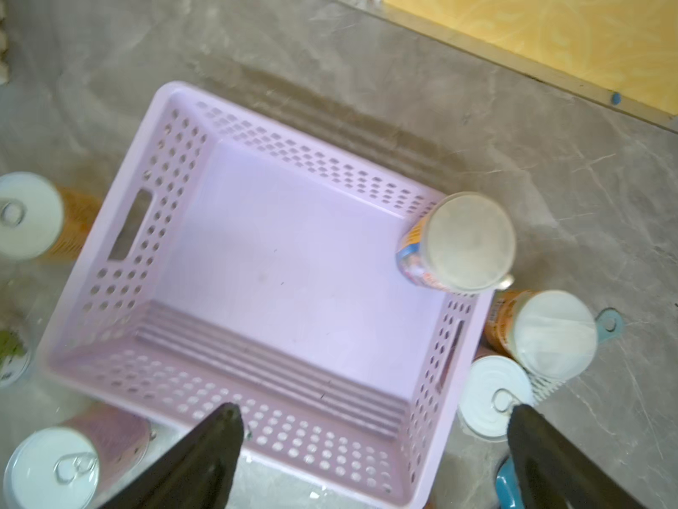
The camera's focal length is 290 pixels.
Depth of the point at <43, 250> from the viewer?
297 millimeters from the camera.
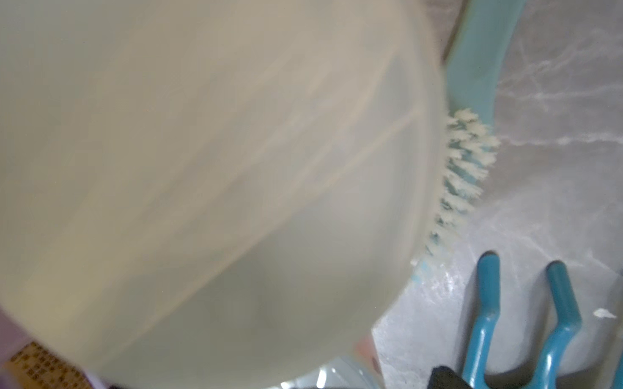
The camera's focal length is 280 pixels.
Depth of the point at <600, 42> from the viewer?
117 millimeters from the camera.
